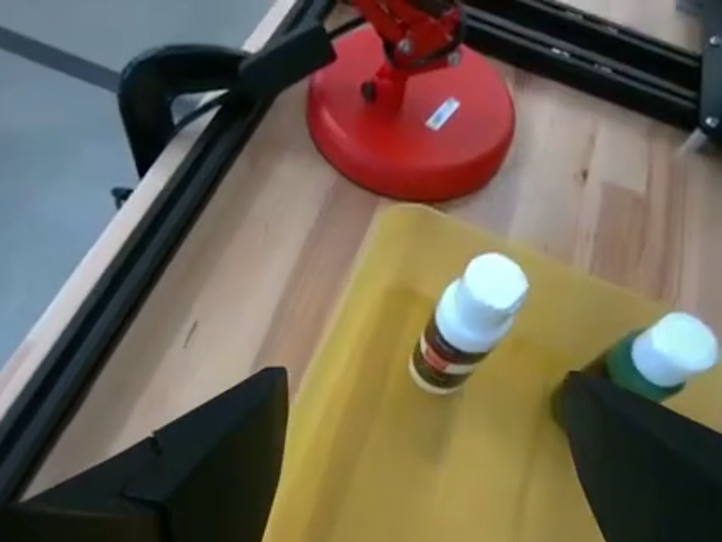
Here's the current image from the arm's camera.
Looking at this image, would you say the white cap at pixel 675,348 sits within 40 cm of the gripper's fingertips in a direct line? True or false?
True

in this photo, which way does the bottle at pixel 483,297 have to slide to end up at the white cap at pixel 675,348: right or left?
Right

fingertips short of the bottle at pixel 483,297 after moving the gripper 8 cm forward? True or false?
True

